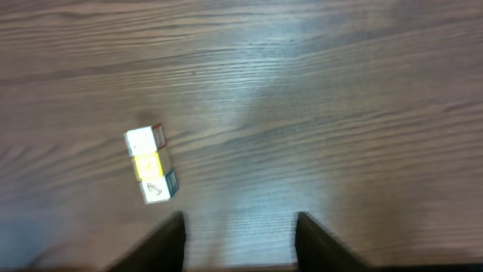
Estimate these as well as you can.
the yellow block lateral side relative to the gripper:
left
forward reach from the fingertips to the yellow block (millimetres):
173
